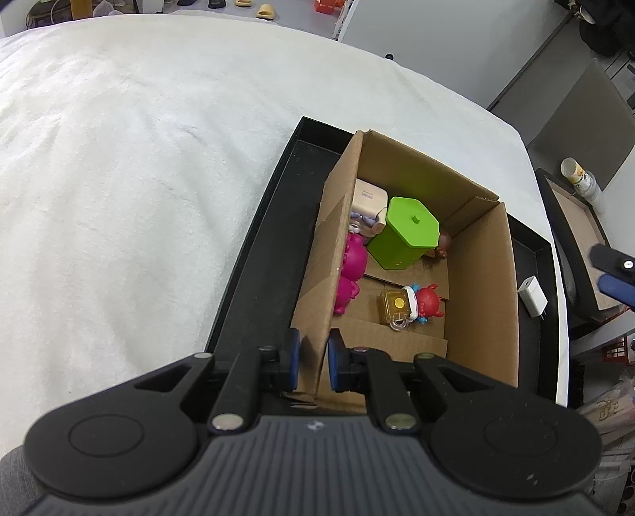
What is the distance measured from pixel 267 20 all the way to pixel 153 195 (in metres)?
1.615

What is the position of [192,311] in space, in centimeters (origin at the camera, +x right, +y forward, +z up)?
(-9.2, 20.9, -3.4)

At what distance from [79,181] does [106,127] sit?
82mm

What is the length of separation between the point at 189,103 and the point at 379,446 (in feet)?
1.222

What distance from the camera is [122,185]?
0.228 meters

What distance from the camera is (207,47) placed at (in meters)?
0.348

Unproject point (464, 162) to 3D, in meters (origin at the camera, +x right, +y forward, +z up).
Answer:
(0.228, 0.390, 0.157)

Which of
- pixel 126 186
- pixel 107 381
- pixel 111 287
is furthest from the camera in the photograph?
pixel 126 186

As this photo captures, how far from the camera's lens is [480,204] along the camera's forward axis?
0.763ft

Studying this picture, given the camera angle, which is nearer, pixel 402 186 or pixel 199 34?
pixel 402 186

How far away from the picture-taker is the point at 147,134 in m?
0.259

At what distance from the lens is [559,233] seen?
439 mm

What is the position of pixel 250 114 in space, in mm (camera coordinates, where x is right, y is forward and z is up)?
(-75, 307, 176)

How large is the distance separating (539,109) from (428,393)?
143.5 centimetres

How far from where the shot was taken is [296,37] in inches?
16.16

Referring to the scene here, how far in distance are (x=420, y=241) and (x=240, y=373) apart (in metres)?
0.186

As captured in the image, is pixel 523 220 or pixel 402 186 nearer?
pixel 402 186

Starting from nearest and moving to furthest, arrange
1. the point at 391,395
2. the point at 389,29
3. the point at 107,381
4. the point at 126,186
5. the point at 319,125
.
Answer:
the point at 391,395
the point at 107,381
the point at 126,186
the point at 319,125
the point at 389,29

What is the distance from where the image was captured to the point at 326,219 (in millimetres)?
197

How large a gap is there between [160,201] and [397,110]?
354mm

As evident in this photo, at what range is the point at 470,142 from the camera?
0.419m

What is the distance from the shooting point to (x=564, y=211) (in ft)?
1.691

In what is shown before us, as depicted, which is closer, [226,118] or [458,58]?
[226,118]
